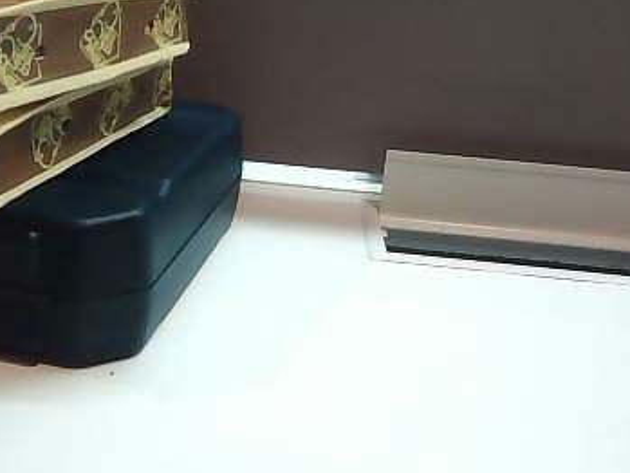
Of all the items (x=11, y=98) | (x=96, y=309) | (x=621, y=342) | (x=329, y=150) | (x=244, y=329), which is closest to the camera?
(x=11, y=98)

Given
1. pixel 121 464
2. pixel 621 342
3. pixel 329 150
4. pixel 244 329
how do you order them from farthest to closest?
1. pixel 329 150
2. pixel 621 342
3. pixel 244 329
4. pixel 121 464

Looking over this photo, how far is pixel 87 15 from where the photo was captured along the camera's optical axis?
43.8cm

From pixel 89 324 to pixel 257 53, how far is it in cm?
35.4

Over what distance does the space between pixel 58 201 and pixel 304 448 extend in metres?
0.18

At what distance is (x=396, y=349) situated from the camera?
500 millimetres

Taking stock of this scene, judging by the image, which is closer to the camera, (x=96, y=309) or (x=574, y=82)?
(x=96, y=309)

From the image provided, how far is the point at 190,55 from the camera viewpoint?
0.71 m

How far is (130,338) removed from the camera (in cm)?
44.3

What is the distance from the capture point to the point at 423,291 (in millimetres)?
580

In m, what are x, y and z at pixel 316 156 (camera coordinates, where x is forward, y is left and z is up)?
(0.742, -0.001, 0.072)

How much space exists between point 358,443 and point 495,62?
0.41 metres

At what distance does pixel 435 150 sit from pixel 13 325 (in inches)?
16.94

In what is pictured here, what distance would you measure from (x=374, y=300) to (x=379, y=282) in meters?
0.03

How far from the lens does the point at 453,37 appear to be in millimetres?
700

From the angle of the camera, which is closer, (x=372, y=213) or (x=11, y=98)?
(x=11, y=98)

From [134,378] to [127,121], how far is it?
0.18 m

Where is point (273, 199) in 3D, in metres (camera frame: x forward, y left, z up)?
(0.720, 0.036, 0.032)

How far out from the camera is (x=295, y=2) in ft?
2.26

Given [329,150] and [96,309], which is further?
[329,150]

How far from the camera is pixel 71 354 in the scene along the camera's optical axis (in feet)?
1.41

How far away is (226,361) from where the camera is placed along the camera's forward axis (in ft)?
1.51

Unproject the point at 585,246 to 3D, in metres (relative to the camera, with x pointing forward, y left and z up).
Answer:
(0.698, -0.219, -0.009)
